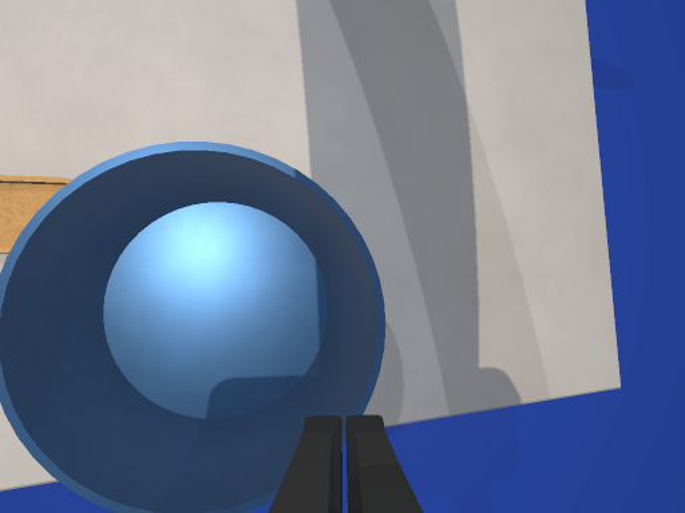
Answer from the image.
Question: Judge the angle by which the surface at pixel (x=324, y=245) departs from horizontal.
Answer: 79°

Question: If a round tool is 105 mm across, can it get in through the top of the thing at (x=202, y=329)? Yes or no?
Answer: Yes

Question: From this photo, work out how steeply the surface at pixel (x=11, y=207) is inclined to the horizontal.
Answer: 0°

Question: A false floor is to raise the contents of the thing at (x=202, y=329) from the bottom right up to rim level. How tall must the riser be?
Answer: 82 mm

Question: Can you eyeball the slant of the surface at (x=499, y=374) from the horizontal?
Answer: 0°

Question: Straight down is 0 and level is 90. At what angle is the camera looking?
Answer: 11°

